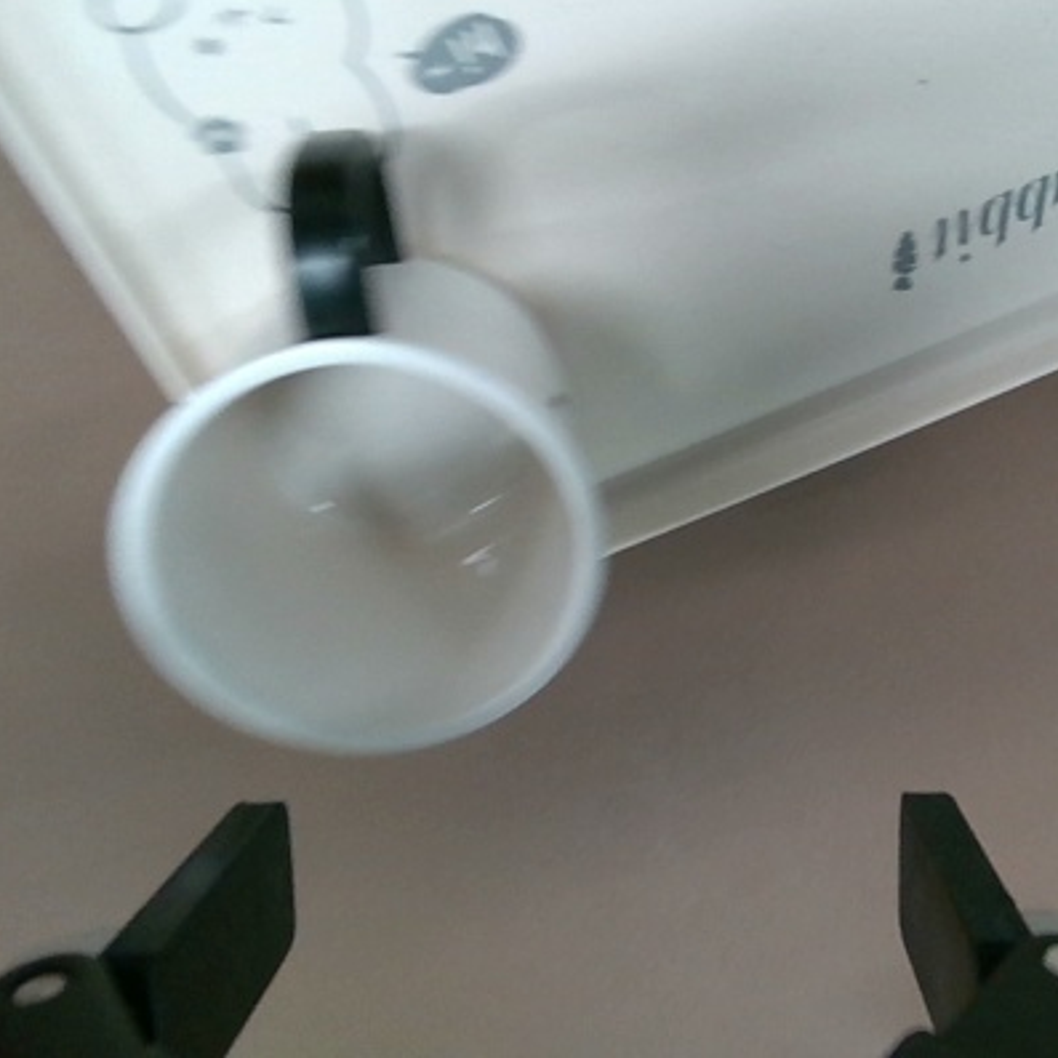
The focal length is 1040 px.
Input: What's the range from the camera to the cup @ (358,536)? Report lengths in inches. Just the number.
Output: 11.1
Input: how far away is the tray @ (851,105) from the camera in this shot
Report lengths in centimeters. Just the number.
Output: 27.3
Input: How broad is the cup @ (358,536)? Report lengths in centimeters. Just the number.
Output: 8.8
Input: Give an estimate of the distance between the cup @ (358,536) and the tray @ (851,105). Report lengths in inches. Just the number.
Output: 6.9
